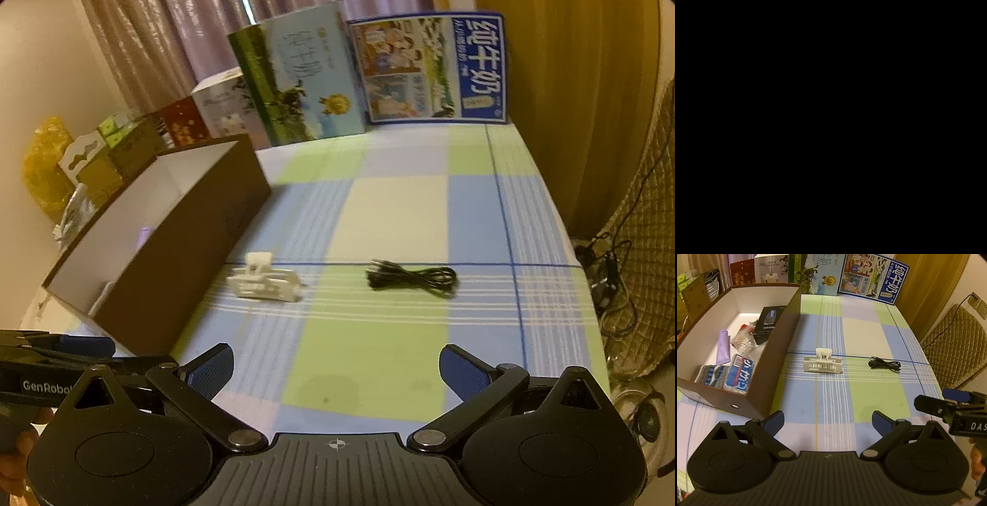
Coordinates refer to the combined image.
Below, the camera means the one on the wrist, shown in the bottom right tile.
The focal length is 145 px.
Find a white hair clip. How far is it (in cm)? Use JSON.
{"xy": [822, 363], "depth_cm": 30.0}
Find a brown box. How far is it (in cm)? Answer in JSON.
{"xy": [778, 362], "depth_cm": 27.9}
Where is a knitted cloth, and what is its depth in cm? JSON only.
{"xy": [709, 375], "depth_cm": 24.9}
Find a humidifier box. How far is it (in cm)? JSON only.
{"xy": [770, 268], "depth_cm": 39.1}
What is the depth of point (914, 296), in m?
0.627
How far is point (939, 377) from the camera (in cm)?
69.6
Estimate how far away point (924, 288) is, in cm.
57.1
